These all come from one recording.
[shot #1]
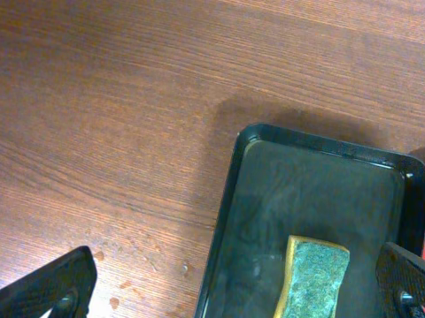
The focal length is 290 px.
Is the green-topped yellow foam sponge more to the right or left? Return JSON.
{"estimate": "right"}
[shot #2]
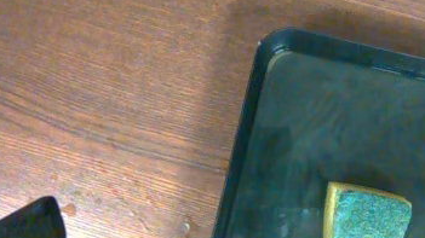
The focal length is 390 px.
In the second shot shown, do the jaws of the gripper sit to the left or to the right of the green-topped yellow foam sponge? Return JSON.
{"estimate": "left"}
